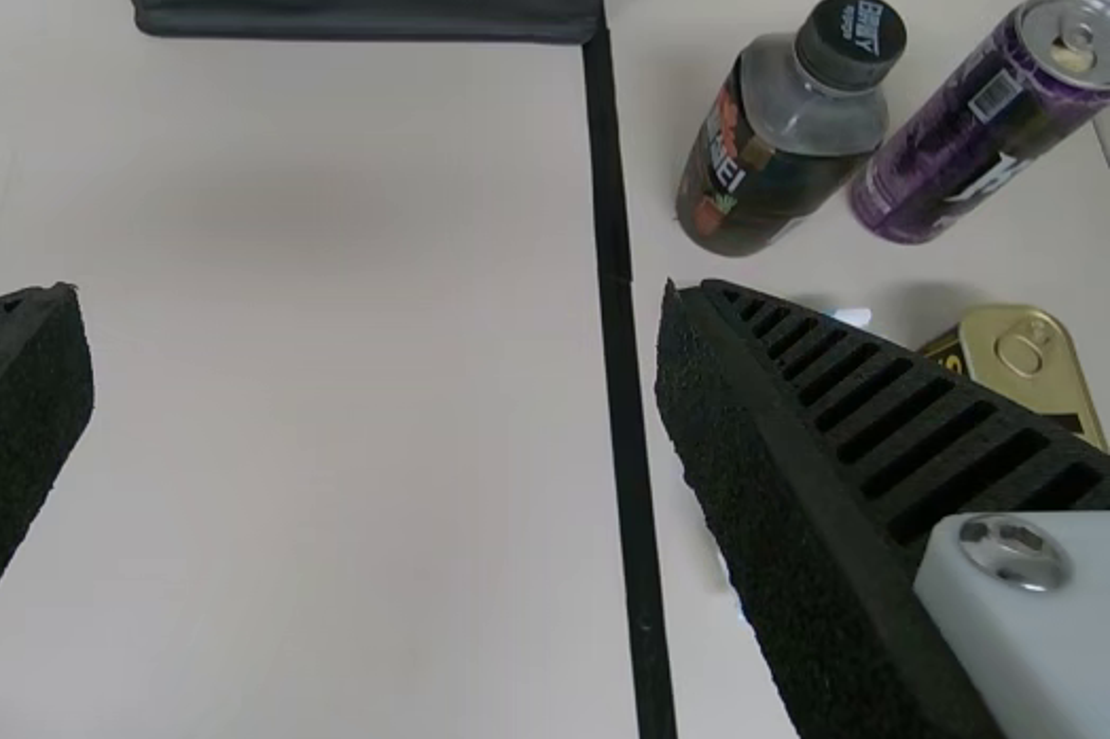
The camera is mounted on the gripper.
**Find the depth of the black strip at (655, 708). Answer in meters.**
0.386 meters.

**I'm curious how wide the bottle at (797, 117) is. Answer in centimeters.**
7.8 centimeters.

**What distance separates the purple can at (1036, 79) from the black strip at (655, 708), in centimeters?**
33.4 centimeters.

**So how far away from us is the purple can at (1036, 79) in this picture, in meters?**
0.364 meters.

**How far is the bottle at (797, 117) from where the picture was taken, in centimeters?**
37.1 centimeters.

